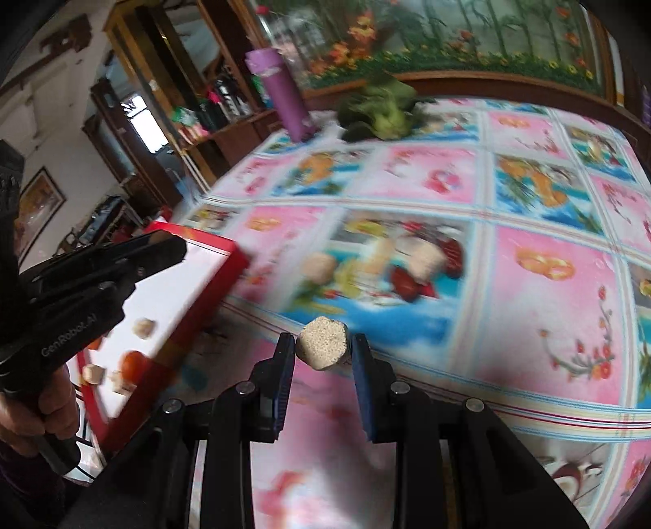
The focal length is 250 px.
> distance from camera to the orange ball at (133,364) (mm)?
173
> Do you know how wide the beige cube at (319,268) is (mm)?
25
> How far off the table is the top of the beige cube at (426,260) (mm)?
26
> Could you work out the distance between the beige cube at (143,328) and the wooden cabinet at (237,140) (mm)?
1523
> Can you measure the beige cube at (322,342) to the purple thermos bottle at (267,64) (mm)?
482
